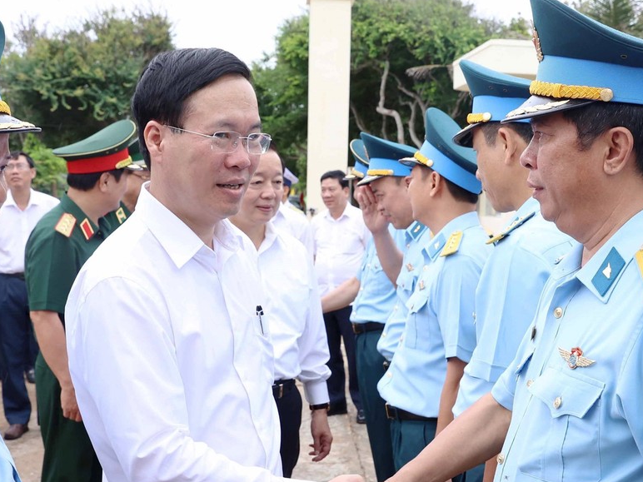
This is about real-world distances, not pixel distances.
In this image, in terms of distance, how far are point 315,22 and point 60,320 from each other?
11366mm

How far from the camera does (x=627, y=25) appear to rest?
1376 cm

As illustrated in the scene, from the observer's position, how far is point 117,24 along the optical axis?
22.4 meters

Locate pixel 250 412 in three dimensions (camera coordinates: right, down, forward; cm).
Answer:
(-17, 41, 193)

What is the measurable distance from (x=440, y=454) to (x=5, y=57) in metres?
21.9

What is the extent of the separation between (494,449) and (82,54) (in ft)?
70.3

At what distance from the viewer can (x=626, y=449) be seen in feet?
5.08

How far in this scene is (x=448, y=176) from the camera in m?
3.43

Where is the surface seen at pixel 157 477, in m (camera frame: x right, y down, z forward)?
(-0.35, 0.50, 1.68)

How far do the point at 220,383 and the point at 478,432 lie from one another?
2.45 ft

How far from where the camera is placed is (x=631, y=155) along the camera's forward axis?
66.0 inches

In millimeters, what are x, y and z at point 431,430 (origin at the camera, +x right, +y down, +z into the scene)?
(431, 745, 3168)

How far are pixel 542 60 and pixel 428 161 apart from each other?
1.56 meters

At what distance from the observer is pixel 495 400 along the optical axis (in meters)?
2.17

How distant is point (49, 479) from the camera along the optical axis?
3.53 m

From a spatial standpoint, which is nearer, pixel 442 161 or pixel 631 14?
pixel 442 161

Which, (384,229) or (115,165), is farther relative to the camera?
(384,229)

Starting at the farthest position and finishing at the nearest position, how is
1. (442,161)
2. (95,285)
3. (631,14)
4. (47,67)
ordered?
(47,67) > (631,14) > (442,161) > (95,285)

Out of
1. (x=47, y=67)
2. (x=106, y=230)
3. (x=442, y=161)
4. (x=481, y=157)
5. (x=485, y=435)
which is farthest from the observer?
(x=47, y=67)

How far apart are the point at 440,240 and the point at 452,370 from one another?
659 millimetres

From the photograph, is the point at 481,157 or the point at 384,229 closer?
the point at 481,157

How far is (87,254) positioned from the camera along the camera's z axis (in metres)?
3.86

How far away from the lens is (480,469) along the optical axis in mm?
2748
